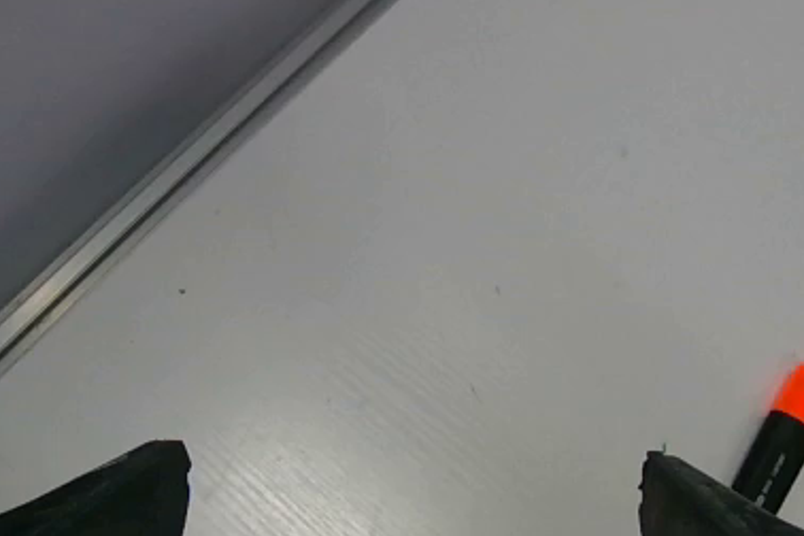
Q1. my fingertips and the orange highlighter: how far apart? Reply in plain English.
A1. 12.4 inches.

